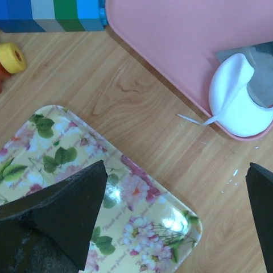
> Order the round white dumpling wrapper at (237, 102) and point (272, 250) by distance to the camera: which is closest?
Point (272, 250)
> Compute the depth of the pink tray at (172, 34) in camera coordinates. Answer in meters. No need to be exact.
Approx. 0.26m
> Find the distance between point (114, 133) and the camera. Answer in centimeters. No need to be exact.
Approx. 27cm
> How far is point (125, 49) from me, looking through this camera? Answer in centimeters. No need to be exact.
Approx. 27cm
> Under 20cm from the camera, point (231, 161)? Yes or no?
No
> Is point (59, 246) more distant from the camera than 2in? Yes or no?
Yes
